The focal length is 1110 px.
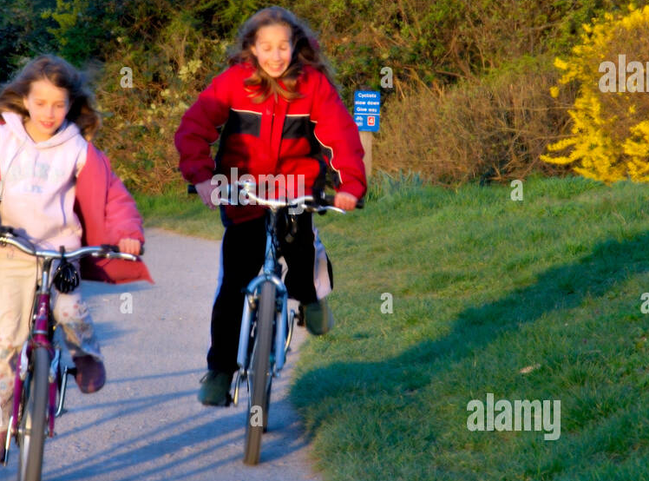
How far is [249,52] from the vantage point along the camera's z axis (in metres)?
5.37

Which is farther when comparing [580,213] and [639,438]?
[580,213]

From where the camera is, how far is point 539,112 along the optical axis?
1408 centimetres

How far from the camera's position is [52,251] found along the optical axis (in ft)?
14.4

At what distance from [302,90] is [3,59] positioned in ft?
67.7

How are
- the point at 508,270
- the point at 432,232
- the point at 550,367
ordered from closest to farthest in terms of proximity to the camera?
the point at 550,367, the point at 508,270, the point at 432,232

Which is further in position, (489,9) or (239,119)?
(489,9)

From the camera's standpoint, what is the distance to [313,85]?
5395mm

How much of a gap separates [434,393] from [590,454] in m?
1.28

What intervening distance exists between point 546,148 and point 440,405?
8.63m

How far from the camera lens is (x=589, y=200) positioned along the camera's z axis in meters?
10.5

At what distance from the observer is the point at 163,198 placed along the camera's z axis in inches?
715

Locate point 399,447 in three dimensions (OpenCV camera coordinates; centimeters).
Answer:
(35, 97, 527)

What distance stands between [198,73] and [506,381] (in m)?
14.2

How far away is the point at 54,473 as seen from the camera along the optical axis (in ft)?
16.7

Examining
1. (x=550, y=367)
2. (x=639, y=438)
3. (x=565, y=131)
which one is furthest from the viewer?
(x=565, y=131)

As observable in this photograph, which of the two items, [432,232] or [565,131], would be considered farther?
[565,131]

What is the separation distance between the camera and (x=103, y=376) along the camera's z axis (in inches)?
191

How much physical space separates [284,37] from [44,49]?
1686cm

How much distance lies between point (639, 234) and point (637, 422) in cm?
387

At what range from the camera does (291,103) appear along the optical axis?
539 cm

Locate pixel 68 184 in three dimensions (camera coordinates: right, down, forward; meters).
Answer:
(-1.09, -0.24, 4.68)

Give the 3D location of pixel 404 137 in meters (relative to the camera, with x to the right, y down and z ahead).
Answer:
(1.10, -1.41, 15.33)
